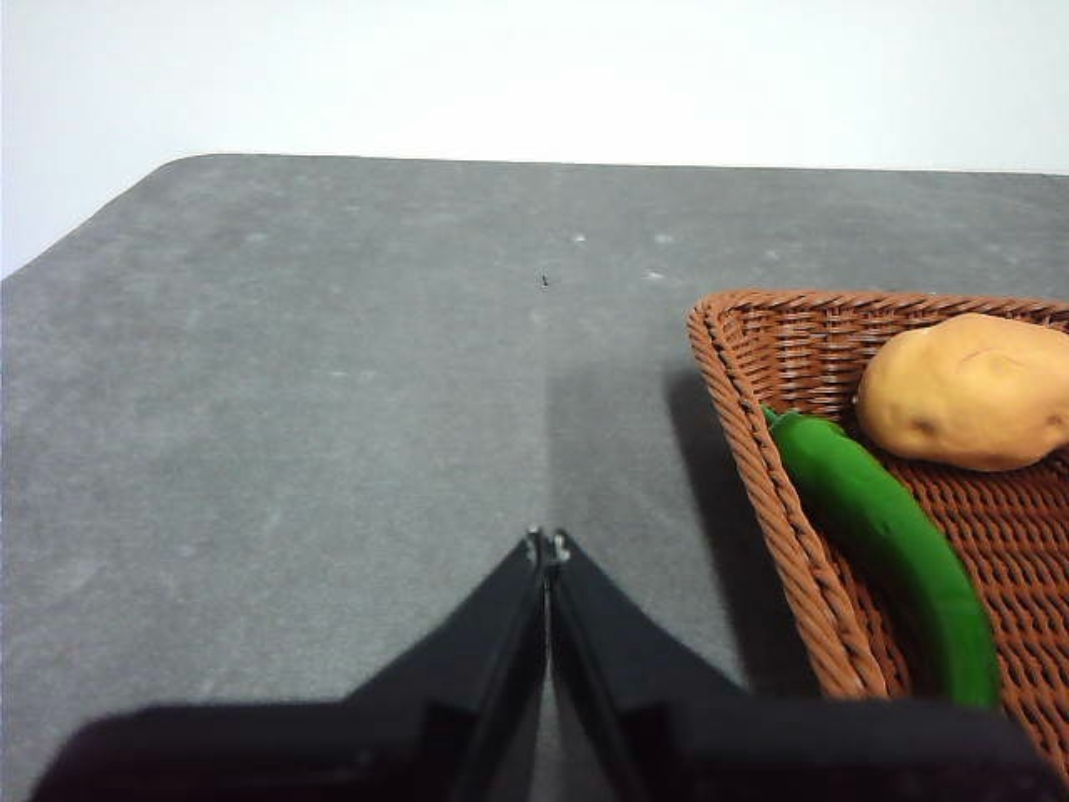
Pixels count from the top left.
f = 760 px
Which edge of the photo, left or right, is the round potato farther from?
left
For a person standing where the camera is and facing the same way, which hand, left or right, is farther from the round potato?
left
